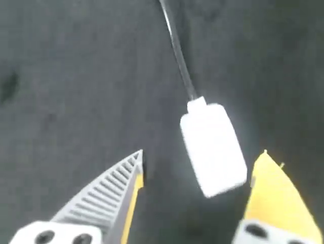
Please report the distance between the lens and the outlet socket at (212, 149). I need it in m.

0.141

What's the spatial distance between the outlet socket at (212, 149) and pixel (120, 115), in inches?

2.5

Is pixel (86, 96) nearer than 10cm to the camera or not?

No.

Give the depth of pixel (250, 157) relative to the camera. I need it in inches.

6.5

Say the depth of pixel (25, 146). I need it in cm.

15.0

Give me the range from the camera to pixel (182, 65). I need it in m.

0.145

